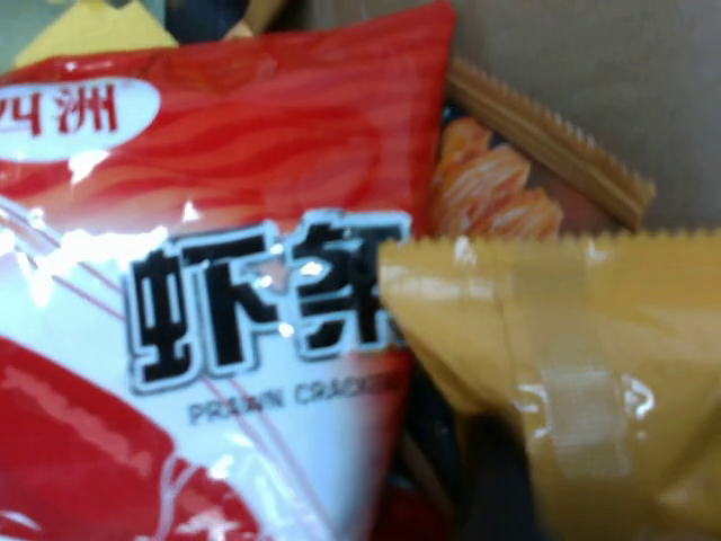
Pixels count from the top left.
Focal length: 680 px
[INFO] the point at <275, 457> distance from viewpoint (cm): 9.0
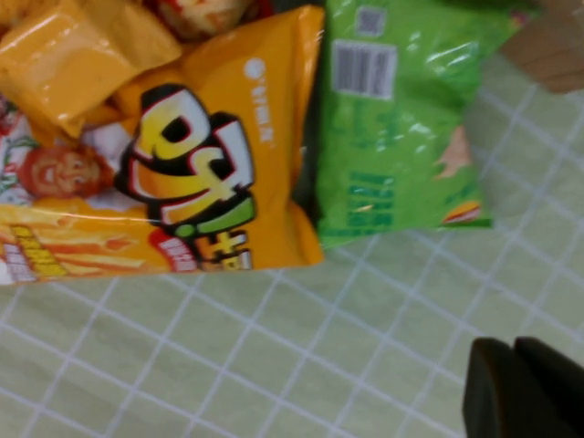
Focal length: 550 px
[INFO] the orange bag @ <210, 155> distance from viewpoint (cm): 29.3
